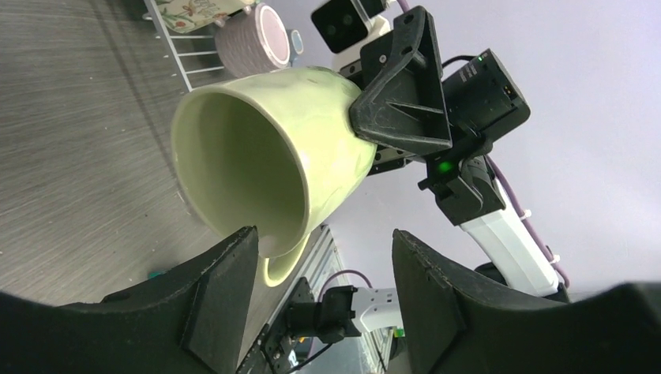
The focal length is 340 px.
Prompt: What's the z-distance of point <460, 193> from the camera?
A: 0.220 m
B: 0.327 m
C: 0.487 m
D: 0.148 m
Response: B

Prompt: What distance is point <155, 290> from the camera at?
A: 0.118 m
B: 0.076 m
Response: B

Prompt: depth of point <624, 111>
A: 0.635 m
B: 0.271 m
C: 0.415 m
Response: A

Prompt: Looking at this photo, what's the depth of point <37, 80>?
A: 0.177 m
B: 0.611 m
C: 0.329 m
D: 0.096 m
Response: C

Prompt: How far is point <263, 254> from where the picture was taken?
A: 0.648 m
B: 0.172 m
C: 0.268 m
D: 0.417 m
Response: B

